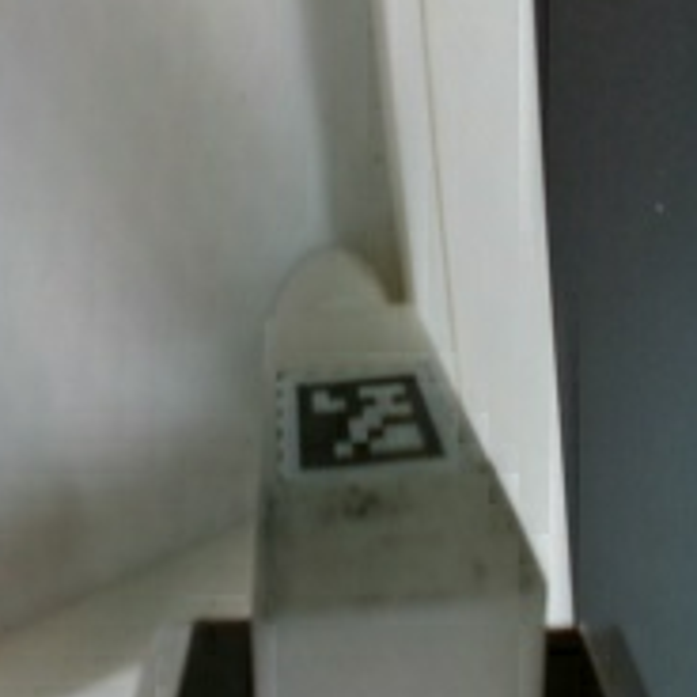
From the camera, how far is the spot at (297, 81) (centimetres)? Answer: 14 centimetres
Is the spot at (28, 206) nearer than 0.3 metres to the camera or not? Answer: yep
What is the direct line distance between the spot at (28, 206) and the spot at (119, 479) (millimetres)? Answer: 43 millimetres
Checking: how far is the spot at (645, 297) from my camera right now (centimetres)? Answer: 16 centimetres
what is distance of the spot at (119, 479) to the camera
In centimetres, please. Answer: 15 centimetres
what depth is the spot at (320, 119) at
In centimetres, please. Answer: 14 centimetres
